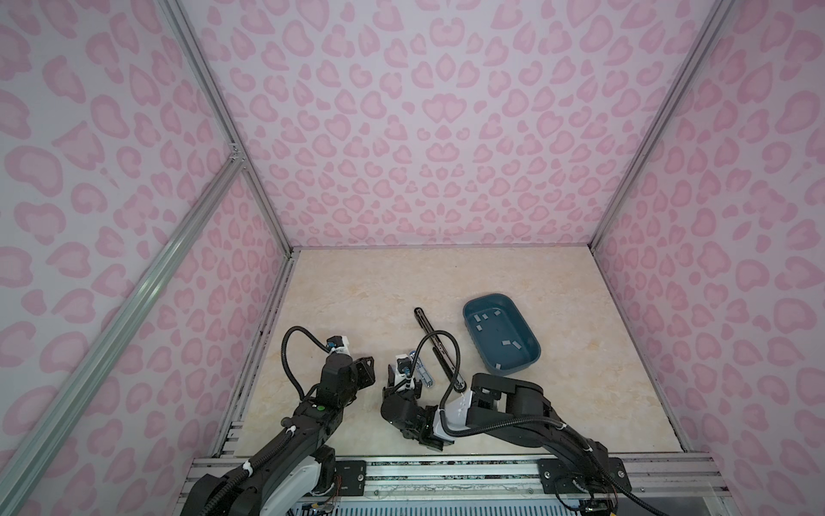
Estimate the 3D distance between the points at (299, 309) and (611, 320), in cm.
101.3
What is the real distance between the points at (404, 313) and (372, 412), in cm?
31.6
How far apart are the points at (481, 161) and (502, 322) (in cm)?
51.0
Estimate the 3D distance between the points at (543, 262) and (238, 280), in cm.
103.5
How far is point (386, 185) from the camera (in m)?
1.07
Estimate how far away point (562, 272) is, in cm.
116.0
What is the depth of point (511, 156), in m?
0.99
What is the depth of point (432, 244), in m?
1.26
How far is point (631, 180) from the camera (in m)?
1.01
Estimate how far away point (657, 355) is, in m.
0.96
